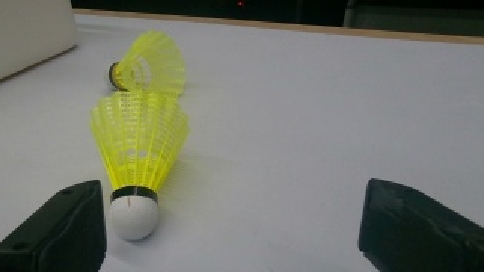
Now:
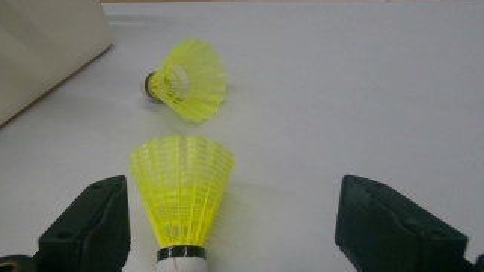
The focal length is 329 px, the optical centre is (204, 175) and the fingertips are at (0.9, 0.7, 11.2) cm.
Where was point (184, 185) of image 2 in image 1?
[143, 134]
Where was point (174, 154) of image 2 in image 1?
[135, 106]
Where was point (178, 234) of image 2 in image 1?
[133, 177]
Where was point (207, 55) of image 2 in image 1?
[170, 49]
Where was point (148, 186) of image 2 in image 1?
[108, 135]
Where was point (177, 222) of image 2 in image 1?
[133, 166]
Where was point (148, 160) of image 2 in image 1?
[110, 111]
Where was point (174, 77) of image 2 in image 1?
[138, 69]
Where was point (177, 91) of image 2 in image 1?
[139, 83]
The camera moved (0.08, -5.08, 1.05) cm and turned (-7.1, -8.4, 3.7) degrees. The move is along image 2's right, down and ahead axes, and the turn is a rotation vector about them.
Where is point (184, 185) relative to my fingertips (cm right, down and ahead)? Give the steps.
In image 1: (143, 134)
Lens distortion: small
Without the rotation = (143, 134) rotated by (7.1, 8.4, -3.7) degrees = (187, 95)
Disparity in y = 95 - 185 = -90 px
Pixels from centre = 95 - 175 = -80 px
Depth = (focal length * move down - pixels from centre * move ahead) / disparity = (329 * (-5.08) - (-80) * 1.05) / (-90) = (-1671.32 - (-84)) / (-90) = -1587.32 / (-90) = 17.6 cm
Right of the camera = (x - centre x) * depth / focal length = (184 - 204) * 17.6 / 329 = -1.1 cm
Down from the camera = (y - centre y) * depth / focal length = (185 - 175) * 17.6 / 329 = 0.5 cm
Offset = (right, down, depth) - fingertips = (-1.1, 0.5, 17.6) - (0.9, 0.7, 11.2) = (-2.0, -0.2, 6.4) cm
Between the fingers? no
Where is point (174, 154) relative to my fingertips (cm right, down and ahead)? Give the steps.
In image 1: (135, 106)
Lens distortion: small
Without the rotation = (135, 106) rotated by (7.1, 8.4, -3.7) degrees = (177, 67)
Disparity in y = 67 - 154 = -87 px
Pixels from centre = 67 - 175 = -108 px
Depth = (focal length * move down - pixels from centre * move ahead) / disparity = (329 * (-5.08) - (-108) * 1.05) / (-87) = (-1671.32 - (-113.4)) / (-87) = -1557.92 / (-87) = 17.9 cm
Right of the camera = (x - centre x) * depth / focal length = (174 - 204) * 17.9 / 329 = -1.6 cm
Down from the camera = (y - centre y) * depth / focal length = (154 - 175) * 17.9 / 329 = -1.1 cm
Offset = (right, down, depth) - fingertips = (-1.6, -1.1, 17.9) - (0.9, 0.7, 11.2) = (-2.5, -1.8, 6.7) cm
Between the fingers? no
